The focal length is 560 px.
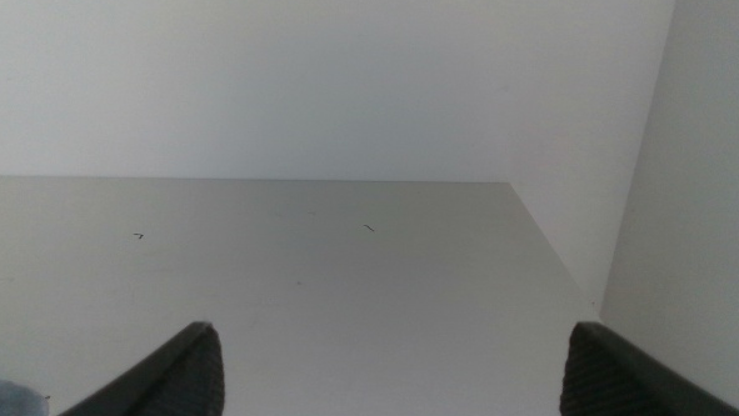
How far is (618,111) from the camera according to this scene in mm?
649

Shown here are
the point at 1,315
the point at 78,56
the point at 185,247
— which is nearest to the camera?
the point at 1,315

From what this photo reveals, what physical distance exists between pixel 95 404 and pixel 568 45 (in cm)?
62.1

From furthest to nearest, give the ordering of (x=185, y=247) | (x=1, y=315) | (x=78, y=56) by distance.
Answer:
(x=78, y=56) → (x=185, y=247) → (x=1, y=315)

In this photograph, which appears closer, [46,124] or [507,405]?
[507,405]

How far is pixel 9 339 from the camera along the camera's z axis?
40.0 cm

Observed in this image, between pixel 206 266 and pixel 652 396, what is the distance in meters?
0.451

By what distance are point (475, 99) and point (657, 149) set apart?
20.8 cm

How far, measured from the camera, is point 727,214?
1.722 ft

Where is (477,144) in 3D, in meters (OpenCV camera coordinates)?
(0.125, -0.074, 0.660)

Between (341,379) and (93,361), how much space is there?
0.169m

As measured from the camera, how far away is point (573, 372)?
0.368 feet

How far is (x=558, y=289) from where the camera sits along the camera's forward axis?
1.591ft

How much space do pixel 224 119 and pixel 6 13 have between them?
236 millimetres

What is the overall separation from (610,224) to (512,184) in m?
0.143

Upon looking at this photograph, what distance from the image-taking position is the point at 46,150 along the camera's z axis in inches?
25.35

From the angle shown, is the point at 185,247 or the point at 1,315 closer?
the point at 1,315

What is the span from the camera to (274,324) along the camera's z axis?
0.428 metres

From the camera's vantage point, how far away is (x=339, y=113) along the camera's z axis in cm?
63.7

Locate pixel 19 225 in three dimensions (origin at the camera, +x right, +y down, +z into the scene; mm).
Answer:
(-338, 17, 548)

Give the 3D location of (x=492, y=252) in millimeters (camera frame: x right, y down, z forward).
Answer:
(116, 43, 535)

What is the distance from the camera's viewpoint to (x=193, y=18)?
58.5cm

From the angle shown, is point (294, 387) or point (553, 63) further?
point (553, 63)
